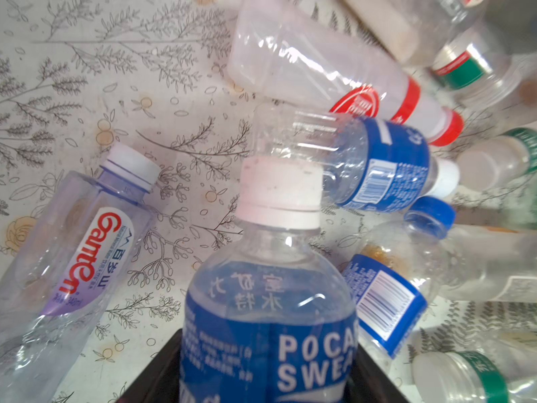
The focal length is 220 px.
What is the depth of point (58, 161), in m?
0.176
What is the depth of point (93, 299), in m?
0.137
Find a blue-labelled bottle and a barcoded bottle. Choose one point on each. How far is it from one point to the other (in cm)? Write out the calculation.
Blue-labelled bottle: at (396, 272), depth ≈ 15.1 cm
Barcoded bottle: at (505, 265), depth ≈ 16.4 cm
Difference in the image plane ≈ 8.8 cm
Depth difference = 16.4 − 15.1 = 1.3 cm
Total distance = √(difference in the image plane² + depth difference²) = √(8.8² + 1.3²) = 8.9 cm
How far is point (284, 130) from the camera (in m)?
0.142
